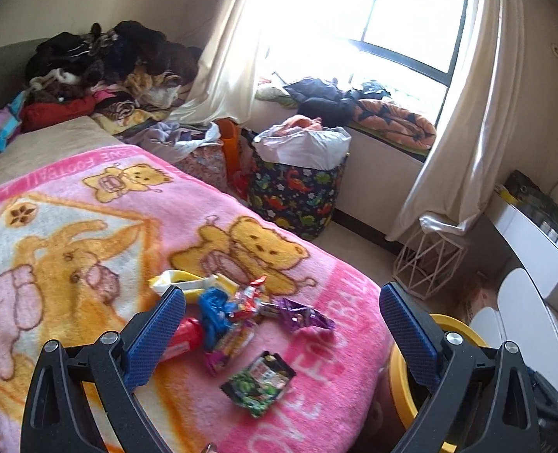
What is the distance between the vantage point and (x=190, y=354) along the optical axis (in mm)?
220

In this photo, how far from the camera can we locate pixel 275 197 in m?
1.286

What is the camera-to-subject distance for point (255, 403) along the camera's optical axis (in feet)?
0.608

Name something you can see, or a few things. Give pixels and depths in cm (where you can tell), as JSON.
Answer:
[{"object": "purple wrapper", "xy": [304, 314], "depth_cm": 30.0}, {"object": "green packet", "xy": [260, 378], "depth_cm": 21.1}, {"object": "pink blanket", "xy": [65, 217]}]

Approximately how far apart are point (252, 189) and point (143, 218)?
3.398 ft

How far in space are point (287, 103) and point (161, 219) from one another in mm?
1430

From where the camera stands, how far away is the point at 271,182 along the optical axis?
49.37 inches

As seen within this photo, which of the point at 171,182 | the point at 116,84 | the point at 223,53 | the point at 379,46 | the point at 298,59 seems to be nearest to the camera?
the point at 171,182

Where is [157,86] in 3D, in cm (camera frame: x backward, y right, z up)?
(-124.8, -81.5, 93.1)

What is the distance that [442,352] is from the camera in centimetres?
5.8

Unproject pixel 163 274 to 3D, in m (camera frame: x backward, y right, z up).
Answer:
(-0.274, -0.146, -0.061)

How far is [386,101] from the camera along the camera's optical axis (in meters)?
1.270

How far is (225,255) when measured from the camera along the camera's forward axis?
0.368m

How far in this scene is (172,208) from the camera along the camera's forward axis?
433 mm

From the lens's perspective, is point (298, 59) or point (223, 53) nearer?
point (223, 53)

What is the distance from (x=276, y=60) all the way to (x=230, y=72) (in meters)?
0.842

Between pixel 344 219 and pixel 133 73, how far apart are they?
1.750 m

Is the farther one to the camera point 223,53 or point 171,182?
point 223,53
